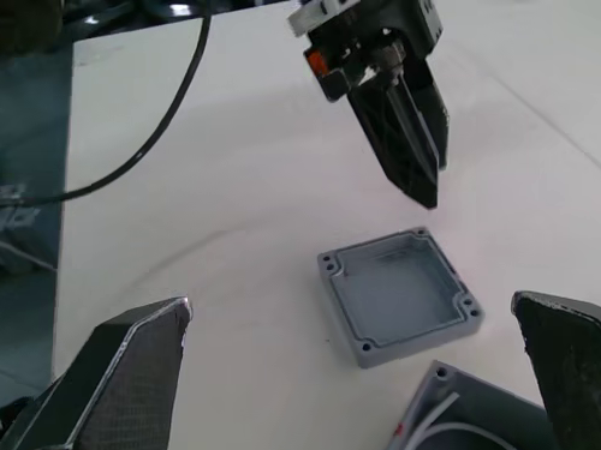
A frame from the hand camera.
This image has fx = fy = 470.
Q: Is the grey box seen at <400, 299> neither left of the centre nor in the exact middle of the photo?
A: yes
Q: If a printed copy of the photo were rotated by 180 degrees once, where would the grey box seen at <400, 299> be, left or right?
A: left
